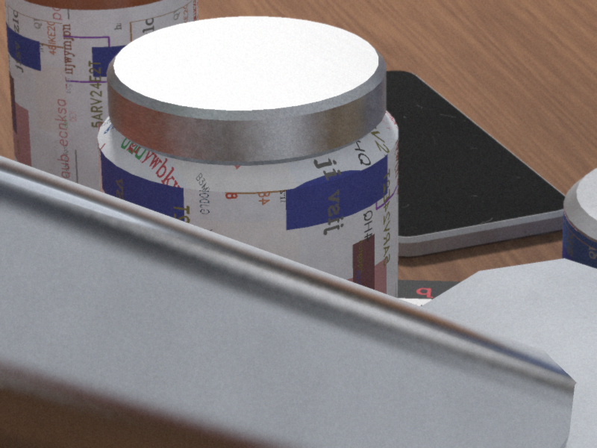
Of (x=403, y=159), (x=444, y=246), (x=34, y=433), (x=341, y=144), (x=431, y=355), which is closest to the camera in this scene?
(x=34, y=433)

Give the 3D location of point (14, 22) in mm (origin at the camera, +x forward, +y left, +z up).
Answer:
(814, 88, 63)

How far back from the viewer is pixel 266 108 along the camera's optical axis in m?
0.65

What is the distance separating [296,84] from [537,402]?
0.562 feet

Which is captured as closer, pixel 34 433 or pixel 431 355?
pixel 34 433

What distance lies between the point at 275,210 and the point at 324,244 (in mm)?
17

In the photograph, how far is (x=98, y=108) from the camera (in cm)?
81.0

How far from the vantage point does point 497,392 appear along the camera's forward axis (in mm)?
511

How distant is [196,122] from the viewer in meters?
0.65

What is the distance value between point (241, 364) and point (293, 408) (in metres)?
0.01

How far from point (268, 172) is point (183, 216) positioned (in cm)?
2.4

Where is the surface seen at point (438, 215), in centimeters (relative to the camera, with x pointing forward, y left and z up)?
(91.0, -4.9, 0.3)

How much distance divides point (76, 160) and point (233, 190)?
0.572 ft

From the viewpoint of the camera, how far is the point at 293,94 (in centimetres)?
65.8

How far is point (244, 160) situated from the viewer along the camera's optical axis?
2.140 ft

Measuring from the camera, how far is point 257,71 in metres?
0.67

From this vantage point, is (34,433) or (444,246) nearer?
(34,433)

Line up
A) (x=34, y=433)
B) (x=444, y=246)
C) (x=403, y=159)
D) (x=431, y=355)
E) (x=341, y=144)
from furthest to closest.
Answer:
(x=403, y=159), (x=444, y=246), (x=341, y=144), (x=431, y=355), (x=34, y=433)

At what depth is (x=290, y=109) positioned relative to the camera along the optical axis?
0.65 m

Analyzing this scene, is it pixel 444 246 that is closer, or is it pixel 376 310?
pixel 376 310

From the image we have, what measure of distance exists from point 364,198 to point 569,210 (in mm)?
198

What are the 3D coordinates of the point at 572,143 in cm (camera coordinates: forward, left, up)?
(98.9, -10.3, 3.0)

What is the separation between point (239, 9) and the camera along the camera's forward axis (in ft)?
3.72
